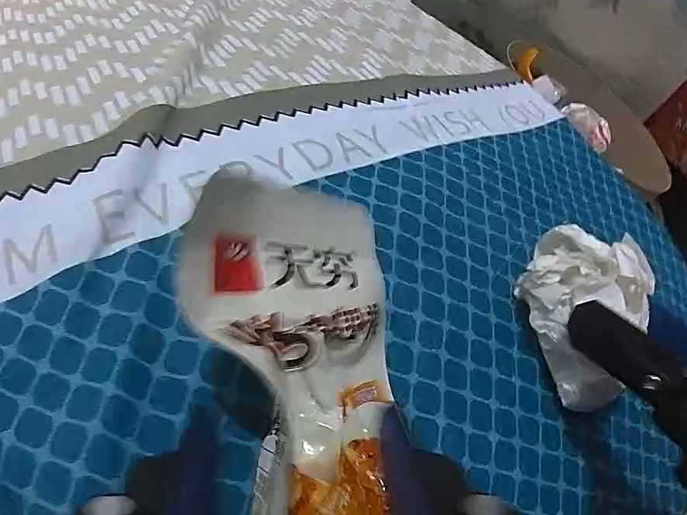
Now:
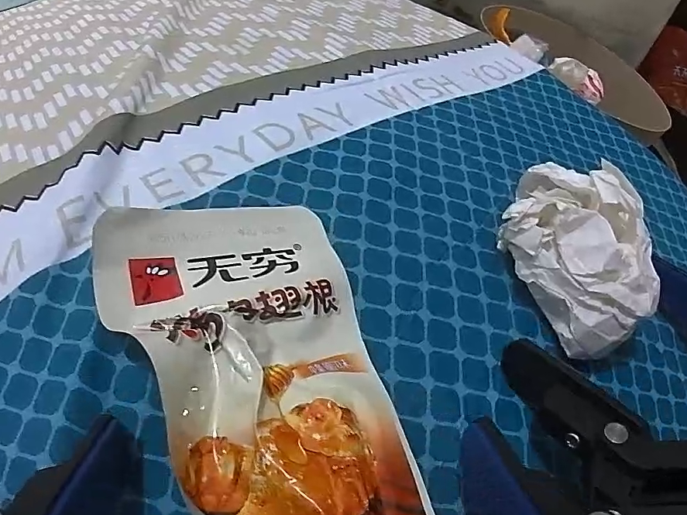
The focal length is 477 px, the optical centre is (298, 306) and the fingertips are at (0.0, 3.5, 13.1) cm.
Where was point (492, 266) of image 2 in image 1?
[504, 313]
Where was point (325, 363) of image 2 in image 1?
[362, 391]
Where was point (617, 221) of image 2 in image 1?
[628, 292]
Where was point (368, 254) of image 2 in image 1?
[397, 289]
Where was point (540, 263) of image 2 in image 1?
[554, 317]
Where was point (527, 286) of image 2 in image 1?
[538, 336]
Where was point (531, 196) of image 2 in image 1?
[554, 253]
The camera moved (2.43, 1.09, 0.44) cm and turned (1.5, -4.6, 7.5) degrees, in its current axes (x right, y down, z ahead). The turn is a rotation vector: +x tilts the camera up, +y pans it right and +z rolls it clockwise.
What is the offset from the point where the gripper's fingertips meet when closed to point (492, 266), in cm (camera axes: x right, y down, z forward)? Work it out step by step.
Match in image 1: (504, 313)
Lens distortion: large, but it mostly cancels out here
Without the rotation = (504, 313) rotated by (-1.5, 4.6, -7.5) degrees = (551, 295)
Parallax in x = 551 − 492 = 59 px
Pixels from centre = 551 − 298 = 253 px
Depth = (focal length × move right − pixels from centre × move ahead) / parallax = (477 × 2.43 − 253 × 0.44) / 59 = (1159.11 − 111.32) / 59 = 1047.79 / 59 = 17.8 cm
Right of the camera ≈ 7.7 cm
Down from the camera ≈ -1.6 cm
From the fingertips = (right, down, depth) − fingertips = (7.7, -1.6, 17.8) − (0.0, 3.5, 13.1) = (7.7, -5.1, 4.7) cm
Is that point where the fingertips would close? no
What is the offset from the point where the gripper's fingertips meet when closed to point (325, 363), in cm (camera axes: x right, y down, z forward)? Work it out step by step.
Match in image 1: (362, 391)
Lens distortion: small
Without the rotation = (362, 391) rotated by (-1.5, 4.6, -7.5) degrees = (413, 393)
Parallax in x = 413 − 325 = 88 px
Pixels from centre = 413 − 298 = 115 px
Depth = (focal length × move right − pixels from centre × move ahead) / parallax = (477 × 2.43 − 115 × 0.44) / 88 = (1159.11 − 50.6) / 88 = 1108.51 / 88 = 12.6 cm
Right of the camera = (x − centre x) × depth / focal length = (325 − 298) × 12.6 / 477 = 0.7 cm
Down from the camera = (y − centre y) × depth / focal length = (363 − 306) × 12.6 / 477 = 1.5 cm
From the fingertips = (right, down, depth) − fingertips = (0.7, 1.5, 12.6) − (0.0, 3.5, 13.1) = (0.7, -2.0, -0.5) cm
Is that point where the fingertips would close? no
